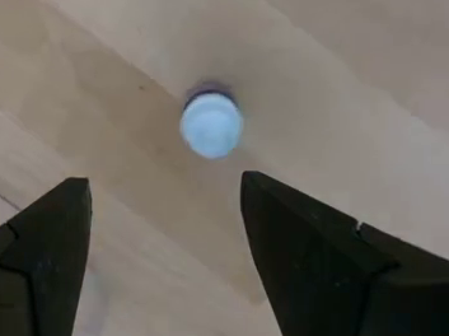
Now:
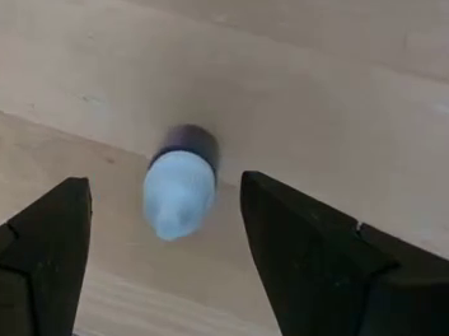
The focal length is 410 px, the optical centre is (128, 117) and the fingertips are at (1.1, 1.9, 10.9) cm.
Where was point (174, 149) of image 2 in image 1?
[213, 91]
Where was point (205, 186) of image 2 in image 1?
[236, 127]
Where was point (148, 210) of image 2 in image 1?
[182, 138]
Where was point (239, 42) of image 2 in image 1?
[286, 28]
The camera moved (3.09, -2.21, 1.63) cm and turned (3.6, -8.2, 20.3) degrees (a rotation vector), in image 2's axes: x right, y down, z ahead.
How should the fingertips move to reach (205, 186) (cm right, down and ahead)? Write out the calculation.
Match in image 1: (236, 127)
Lens distortion: small
Without the rotation = (236, 127) rotated by (-3.6, 8.2, -20.3) degrees = (302, 103)
Disparity in x = 302 - 205 = 97 px
Pixels from centre = 302 - 128 = 174 px
Depth = (focal length * move right - pixels from centre * move ahead) / disparity = (410 * 3.09 - 174 * 1.63) / 97 = (1266.9 - 283.62) / 97 = 983.28 / 97 = 10.1 cm
Right of the camera = (x - centre x) * depth / focal length = (205 - 128) * 10.1 / 410 = 1.9 cm
Down from the camera = (y - centre y) * depth / focal length = (186 - 117) * 10.1 / 410 = 1.7 cm
From the fingertips = (right, down, depth) - fingertips = (1.9, 1.7, 10.1) - (1.1, 1.9, 10.9) = (0.8, -0.2, -0.8) cm
Would the fingertips close on that exact spot? yes
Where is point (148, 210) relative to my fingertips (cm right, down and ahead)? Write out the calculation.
Match in image 1: (182, 138)
Lens distortion: small
Without the rotation = (182, 138) rotated by (-3.6, 8.2, -20.3) degrees = (251, 133)
Disparity in x = 251 - 148 = 103 px
Pixels from centre = 251 - 128 = 123 px
Depth = (focal length * move right - pixels from centre * move ahead) / disparity = (410 * 3.09 - 123 * 1.63) / 103 = (1266.9 - 200.49) / 103 = 1066.41 / 103 = 10.4 cm
Right of the camera = (x - centre x) * depth / focal length = (148 - 128) * 10.4 / 410 = 0.5 cm
Down from the camera = (y - centre y) * depth / focal length = (210 - 117) * 10.4 / 410 = 2.4 cm
From the fingertips = (right, down, depth) - fingertips = (0.5, 2.4, 10.4) - (1.1, 1.9, 10.9) = (-0.6, 0.5, -0.5) cm
Would the fingertips close on that exact spot? yes
